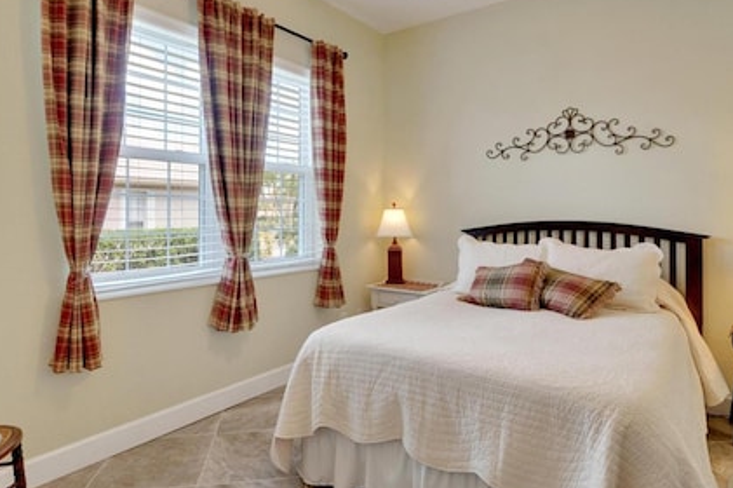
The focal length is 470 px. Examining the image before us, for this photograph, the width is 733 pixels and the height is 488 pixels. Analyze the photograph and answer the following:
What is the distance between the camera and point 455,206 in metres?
4.04

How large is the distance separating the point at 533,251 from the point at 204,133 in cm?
224

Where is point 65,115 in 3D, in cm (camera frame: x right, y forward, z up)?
(-136, 210, 58)

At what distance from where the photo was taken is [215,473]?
2.34m

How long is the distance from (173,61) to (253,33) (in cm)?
55

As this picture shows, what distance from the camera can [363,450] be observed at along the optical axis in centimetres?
207

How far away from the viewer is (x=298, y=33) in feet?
11.2

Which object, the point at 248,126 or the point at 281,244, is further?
the point at 281,244

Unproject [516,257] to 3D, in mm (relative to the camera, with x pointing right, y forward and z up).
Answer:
(979, 3116, -76)

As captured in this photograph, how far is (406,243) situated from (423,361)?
8.44ft

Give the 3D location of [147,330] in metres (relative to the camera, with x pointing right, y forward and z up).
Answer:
(-1.20, 2.63, -0.46)

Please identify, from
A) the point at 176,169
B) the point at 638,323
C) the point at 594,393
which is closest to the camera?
the point at 594,393

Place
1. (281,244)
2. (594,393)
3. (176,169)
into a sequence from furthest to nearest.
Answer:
(281,244) > (176,169) > (594,393)

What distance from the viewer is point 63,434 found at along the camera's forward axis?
231 cm

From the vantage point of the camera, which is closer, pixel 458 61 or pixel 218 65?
pixel 218 65

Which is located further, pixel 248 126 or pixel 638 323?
pixel 248 126

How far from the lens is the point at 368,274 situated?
4299mm

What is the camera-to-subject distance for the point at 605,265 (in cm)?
280

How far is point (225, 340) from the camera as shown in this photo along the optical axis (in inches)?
121

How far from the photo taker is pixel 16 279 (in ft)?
6.86

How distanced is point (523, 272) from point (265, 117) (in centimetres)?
189

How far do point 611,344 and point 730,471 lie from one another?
1.00 meters

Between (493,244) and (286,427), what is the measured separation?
6.01 feet
